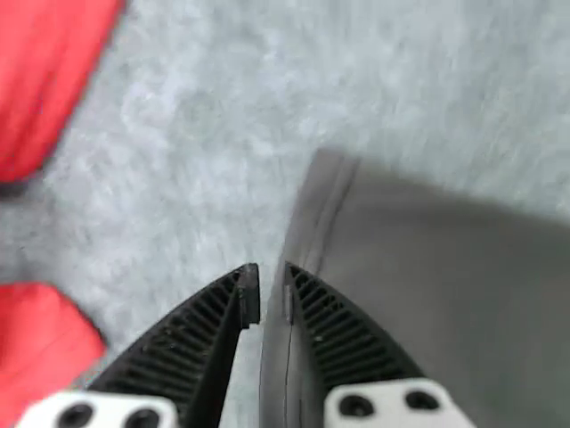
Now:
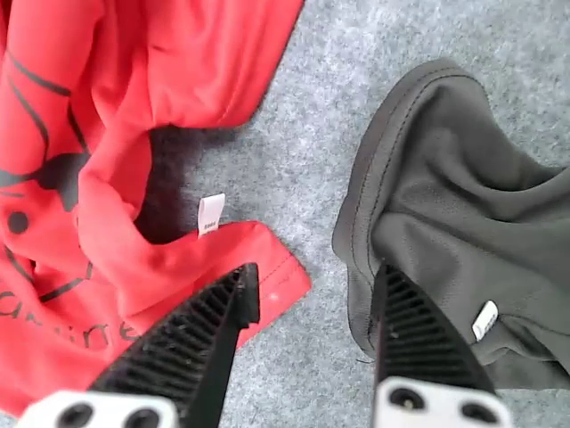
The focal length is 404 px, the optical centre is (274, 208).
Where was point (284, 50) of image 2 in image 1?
[74, 105]
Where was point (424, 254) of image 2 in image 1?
hidden
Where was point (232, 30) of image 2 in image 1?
[3, 82]
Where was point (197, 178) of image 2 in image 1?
out of view
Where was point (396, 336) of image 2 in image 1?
on the gripper
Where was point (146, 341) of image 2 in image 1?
on the gripper
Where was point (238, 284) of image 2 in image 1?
on the gripper
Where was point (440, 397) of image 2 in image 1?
on the gripper
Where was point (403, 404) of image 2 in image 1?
on the gripper
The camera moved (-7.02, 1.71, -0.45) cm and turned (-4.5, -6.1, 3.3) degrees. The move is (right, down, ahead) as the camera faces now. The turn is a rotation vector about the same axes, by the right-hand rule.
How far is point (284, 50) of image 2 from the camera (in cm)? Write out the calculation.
Same point in image 1: (74, 105)
Lens distortion: small
Corrected for the turn = (74, 105) rotated by (4.5, 6.1, -3.3) degrees = (115, 86)
Shift in x = 115 - 284 = -169 px
Pixels from centre = 115 - 274 = -159 px
Depth = (focal length * move right - pixels from centre * move ahead) / shift = (404 * (-7.02) - (-159) * (-0.45)) / (-169) = (-2836.08 - 71.55) / (-169) = -2907.63 / (-169) = 17.2 cm
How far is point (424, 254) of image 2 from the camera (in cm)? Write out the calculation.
Same point in image 1: hidden, so can't triangulate
Depth: about 18.6 cm
